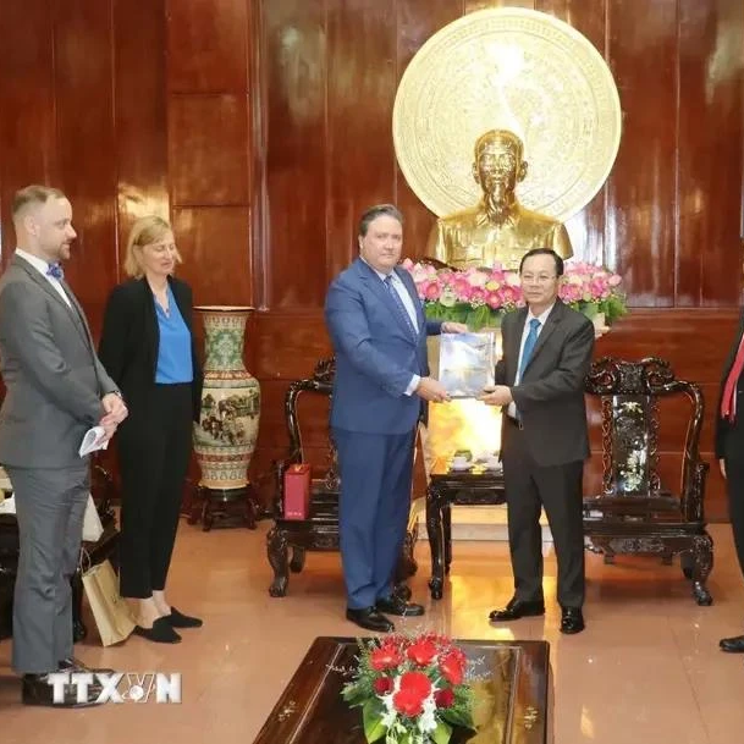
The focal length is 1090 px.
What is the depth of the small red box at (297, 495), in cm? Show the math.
Opposite edges: (297, 463), (295, 520)
Actual span ~ 25.1 cm
Span in pixels = sqrt((297 - 295)**2 + (520 - 463)**2) = 57 px
Depth = focal length * actual span / span in pixels = 1090 * 25.1 / 57 = 480.0 cm
